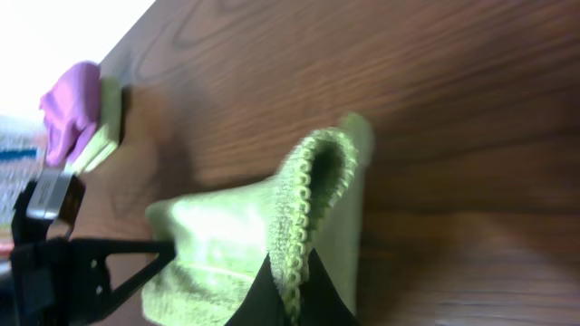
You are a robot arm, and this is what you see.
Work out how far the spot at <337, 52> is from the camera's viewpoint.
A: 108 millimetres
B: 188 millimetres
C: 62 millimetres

B

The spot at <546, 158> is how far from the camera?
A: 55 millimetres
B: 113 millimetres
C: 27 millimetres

B

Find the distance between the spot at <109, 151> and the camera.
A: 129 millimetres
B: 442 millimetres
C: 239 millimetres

B

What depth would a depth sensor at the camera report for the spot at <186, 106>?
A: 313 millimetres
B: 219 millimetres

A

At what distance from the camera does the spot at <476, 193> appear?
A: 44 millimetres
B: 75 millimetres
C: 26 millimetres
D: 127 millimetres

D

